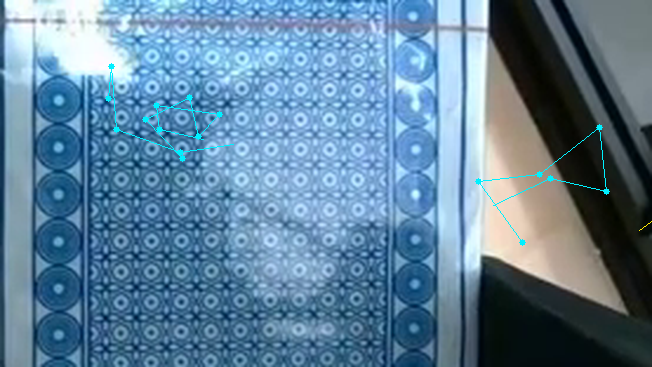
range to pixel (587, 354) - 8.6 cm.
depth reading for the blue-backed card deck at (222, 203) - 9.7 cm.
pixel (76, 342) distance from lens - 9.1 cm.
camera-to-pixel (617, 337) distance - 8.7 cm.
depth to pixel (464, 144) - 10.7 cm.
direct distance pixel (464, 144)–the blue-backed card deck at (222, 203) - 3.3 cm.
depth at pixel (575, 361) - 8.8 cm.
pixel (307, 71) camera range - 10.0 cm.
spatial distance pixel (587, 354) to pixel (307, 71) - 4.5 cm.
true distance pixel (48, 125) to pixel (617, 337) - 6.7 cm.
